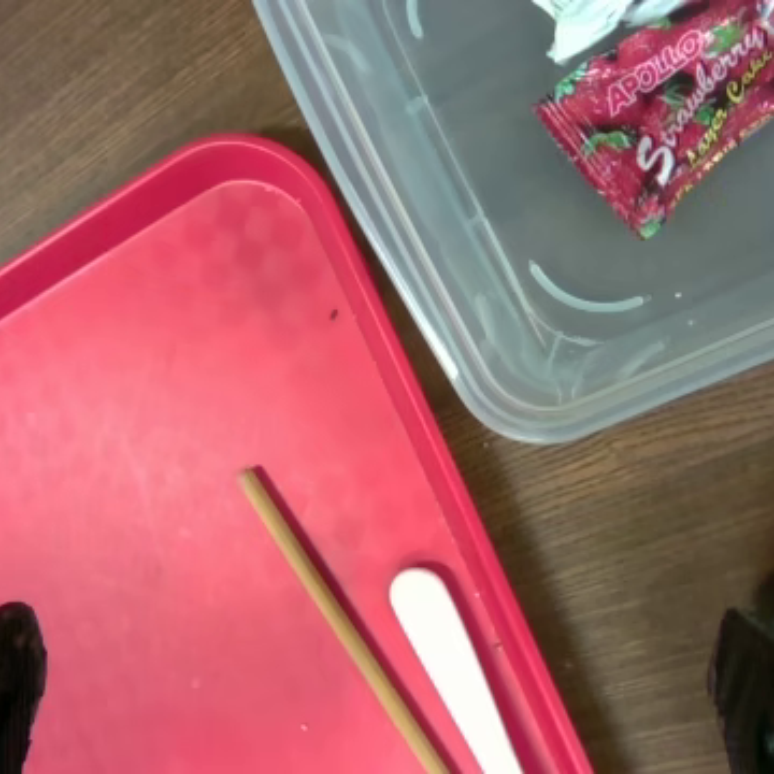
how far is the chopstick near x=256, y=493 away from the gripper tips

19.2 cm

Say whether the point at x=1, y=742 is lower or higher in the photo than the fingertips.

lower

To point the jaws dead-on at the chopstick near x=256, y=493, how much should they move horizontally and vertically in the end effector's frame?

left by 4.9 cm, down by 8.5 cm

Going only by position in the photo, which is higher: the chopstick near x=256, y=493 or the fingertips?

the chopstick near x=256, y=493

